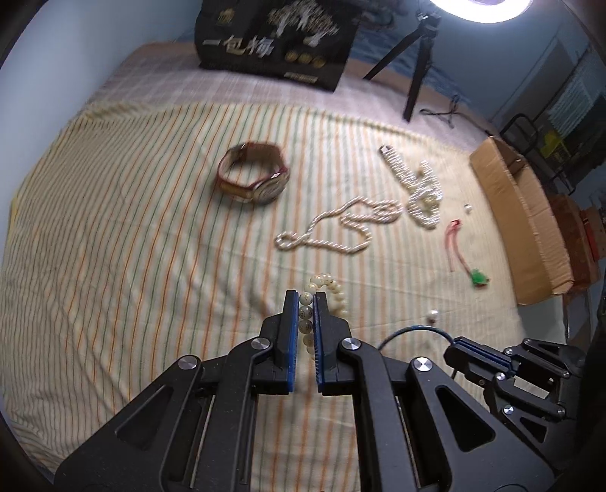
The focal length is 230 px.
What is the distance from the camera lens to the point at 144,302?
137mm

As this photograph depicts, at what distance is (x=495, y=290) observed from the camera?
8.23 inches

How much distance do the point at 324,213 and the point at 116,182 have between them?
201 millimetres

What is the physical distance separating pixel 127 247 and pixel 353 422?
221 millimetres

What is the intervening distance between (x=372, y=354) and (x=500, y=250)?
303 millimetres

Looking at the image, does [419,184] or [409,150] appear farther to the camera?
[409,150]

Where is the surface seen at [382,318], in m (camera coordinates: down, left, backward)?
(0.063, -0.062, -0.170)

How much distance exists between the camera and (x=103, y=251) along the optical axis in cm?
14.1

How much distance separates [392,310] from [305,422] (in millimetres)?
111

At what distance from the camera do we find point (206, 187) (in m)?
0.19

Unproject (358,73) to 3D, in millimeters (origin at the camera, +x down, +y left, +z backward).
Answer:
(-324, -108, -365)

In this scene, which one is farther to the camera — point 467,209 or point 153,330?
point 467,209

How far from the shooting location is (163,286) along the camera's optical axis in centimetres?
14.5

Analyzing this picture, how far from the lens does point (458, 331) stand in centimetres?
17.8

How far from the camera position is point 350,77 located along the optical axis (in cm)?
34.8

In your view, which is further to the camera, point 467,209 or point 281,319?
point 467,209

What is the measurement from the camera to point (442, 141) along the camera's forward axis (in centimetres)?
31.8
